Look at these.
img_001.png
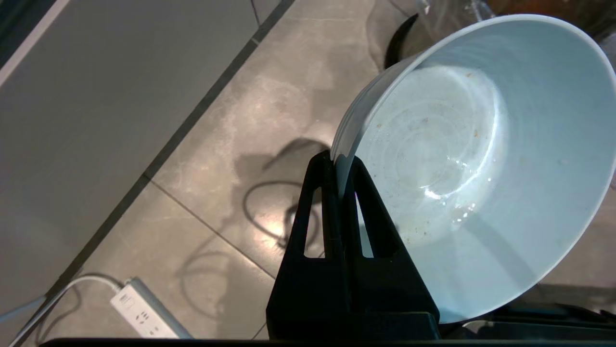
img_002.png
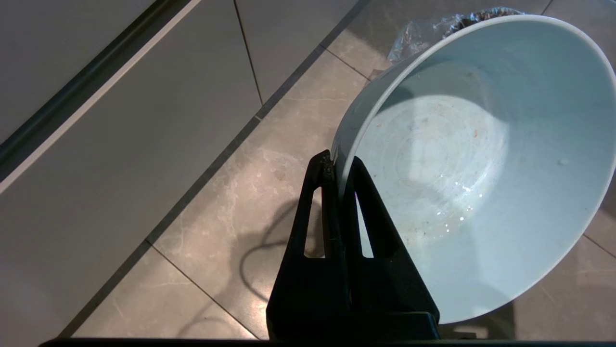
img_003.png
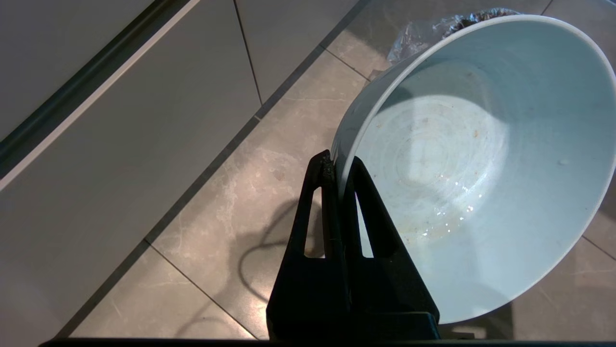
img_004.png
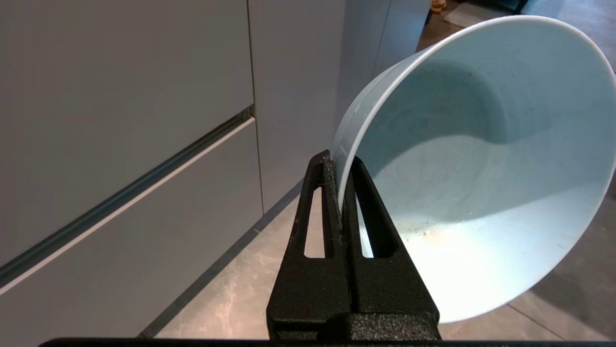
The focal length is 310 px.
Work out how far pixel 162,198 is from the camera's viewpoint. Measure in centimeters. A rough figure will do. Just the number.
47
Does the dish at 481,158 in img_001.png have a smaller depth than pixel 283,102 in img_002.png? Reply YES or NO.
YES
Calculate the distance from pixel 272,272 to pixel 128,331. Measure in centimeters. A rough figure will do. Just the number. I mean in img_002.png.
30
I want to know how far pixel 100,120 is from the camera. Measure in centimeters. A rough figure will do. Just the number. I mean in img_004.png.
34
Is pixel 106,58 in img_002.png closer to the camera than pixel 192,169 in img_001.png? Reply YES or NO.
YES
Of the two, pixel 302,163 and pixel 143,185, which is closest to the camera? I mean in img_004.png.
pixel 143,185
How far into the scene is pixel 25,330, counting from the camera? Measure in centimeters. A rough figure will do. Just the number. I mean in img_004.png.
39
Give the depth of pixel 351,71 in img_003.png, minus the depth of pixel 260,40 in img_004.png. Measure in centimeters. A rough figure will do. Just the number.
29
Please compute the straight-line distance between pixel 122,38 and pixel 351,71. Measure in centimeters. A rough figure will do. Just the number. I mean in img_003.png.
57
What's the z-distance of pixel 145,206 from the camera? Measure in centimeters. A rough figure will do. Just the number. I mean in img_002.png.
49
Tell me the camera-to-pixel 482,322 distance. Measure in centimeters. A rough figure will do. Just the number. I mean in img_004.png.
75
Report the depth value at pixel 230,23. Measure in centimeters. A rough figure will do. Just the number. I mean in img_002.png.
37
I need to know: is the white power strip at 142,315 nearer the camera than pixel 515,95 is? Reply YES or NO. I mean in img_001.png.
NO
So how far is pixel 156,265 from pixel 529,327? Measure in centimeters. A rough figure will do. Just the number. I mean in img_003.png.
79
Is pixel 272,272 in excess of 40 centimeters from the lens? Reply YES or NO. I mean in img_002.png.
YES
